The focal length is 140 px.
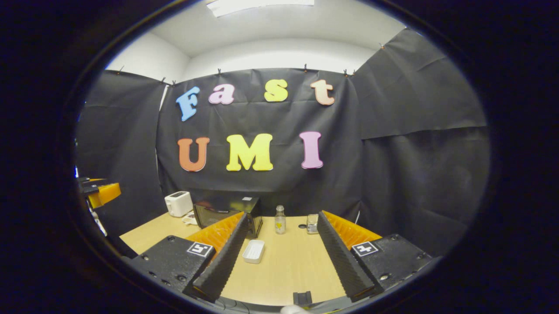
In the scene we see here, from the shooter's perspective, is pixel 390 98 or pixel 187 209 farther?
pixel 187 209

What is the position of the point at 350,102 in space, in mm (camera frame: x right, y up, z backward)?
(595, 552, -968)

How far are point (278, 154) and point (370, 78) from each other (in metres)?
0.992

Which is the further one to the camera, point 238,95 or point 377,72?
point 238,95

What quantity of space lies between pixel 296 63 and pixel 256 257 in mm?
1612

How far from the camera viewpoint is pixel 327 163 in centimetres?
98.2

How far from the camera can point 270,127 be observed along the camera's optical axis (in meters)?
1.014

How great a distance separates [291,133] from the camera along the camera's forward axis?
99.7cm

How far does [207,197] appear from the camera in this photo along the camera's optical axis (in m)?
0.994

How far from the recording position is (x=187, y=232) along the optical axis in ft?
1.845

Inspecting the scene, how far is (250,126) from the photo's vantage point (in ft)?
3.328

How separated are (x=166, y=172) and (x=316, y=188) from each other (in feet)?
4.389

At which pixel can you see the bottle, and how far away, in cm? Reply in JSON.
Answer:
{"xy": [279, 220], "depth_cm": 66.9}

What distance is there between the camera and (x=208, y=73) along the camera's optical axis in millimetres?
985

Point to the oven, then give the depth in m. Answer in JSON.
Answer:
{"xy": [227, 211], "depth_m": 0.589}

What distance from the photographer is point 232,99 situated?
99.9cm

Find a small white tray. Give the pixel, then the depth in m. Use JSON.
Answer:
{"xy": [253, 251], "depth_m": 0.481}

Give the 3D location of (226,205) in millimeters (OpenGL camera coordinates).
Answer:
(-279, -266, -658)

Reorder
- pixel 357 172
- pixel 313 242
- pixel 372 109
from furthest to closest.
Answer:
pixel 357 172, pixel 372 109, pixel 313 242

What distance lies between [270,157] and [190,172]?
69.2 cm
